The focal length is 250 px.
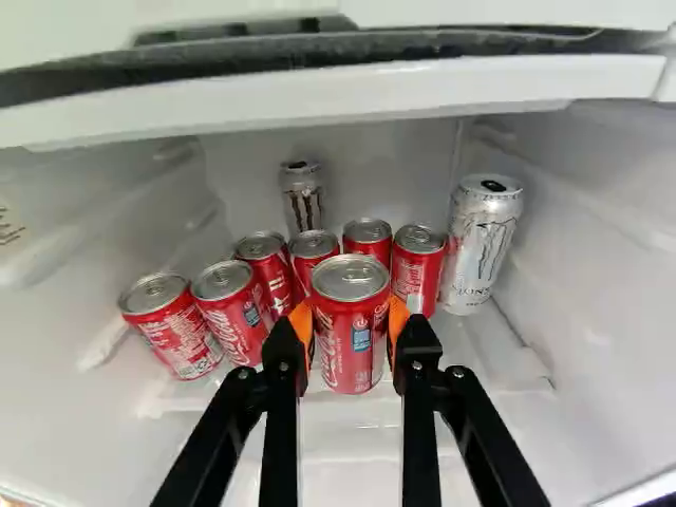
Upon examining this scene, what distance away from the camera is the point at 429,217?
17.19 inches

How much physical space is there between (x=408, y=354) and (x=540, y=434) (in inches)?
9.42

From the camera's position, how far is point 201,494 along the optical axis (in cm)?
8.2

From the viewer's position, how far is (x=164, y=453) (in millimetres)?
250

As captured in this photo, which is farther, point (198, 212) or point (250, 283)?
point (198, 212)

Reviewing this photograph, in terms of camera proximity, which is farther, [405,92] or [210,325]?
[210,325]

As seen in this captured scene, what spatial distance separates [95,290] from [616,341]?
391 mm

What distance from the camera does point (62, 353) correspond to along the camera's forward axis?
17.2 centimetres

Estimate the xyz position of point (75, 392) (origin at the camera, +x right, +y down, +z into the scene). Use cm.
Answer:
(-20.1, 9.4, 17.9)

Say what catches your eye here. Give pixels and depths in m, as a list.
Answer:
- red soda can [350,344]: 0.175 m

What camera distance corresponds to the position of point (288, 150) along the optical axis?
1.219ft

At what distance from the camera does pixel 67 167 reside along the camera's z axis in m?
0.178

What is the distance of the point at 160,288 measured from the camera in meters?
0.221

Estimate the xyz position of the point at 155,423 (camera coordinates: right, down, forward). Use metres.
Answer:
(-0.189, 0.154, 0.243)

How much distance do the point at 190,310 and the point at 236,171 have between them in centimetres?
24.5

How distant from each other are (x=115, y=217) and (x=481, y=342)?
1.244 ft

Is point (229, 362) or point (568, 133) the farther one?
point (229, 362)

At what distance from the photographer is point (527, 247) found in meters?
0.253
